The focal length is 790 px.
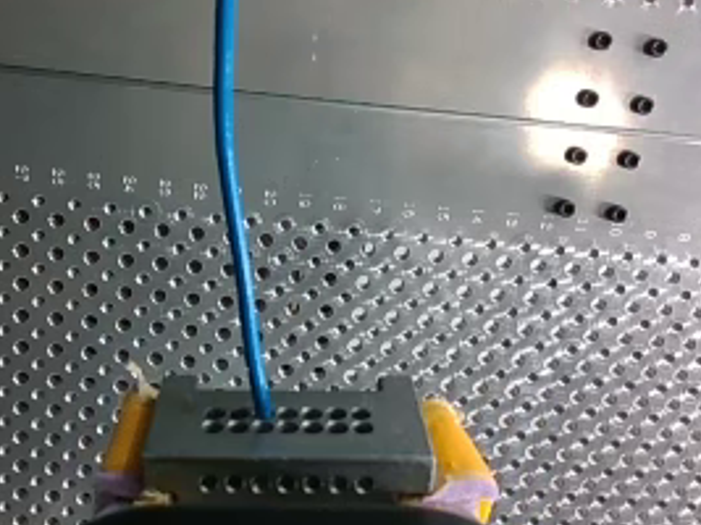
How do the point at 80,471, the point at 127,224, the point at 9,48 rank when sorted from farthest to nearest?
the point at 80,471, the point at 127,224, the point at 9,48

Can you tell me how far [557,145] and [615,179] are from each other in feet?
0.13

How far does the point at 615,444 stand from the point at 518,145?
0.666 feet

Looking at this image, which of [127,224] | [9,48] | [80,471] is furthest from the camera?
[80,471]

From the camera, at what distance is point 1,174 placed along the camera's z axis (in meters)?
0.43

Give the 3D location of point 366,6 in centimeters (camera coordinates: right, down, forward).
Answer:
(0.8, -13.4, 42.7)

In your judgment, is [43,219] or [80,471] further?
[80,471]

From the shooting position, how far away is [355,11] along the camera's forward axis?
427 millimetres

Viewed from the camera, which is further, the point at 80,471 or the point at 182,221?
the point at 80,471

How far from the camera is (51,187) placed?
43.4cm

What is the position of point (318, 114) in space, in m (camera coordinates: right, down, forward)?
(-0.018, -0.081, 0.439)

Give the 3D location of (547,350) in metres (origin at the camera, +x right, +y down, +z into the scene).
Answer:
(0.118, 0.053, 0.489)

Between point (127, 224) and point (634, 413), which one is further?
point (634, 413)

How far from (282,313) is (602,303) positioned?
19.1cm

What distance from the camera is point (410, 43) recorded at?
434mm

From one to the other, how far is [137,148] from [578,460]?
332mm

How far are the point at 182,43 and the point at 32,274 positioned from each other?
15.7cm

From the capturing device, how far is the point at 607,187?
1.528 ft

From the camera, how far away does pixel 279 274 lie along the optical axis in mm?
460

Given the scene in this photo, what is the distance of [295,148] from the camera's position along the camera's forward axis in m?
0.44

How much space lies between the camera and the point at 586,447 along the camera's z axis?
1.671ft

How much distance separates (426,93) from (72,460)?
30.7cm

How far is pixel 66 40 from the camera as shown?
41.5 cm
